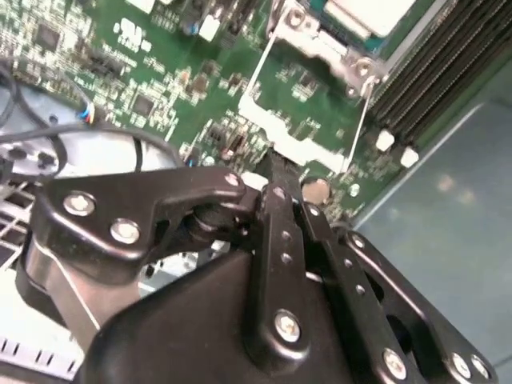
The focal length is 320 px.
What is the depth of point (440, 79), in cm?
17.9
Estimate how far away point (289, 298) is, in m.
0.069
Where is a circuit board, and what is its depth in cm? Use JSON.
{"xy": [178, 87], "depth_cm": 18.4}
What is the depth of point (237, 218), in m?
0.111
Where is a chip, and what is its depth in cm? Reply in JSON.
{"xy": [46, 38], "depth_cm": 17.0}
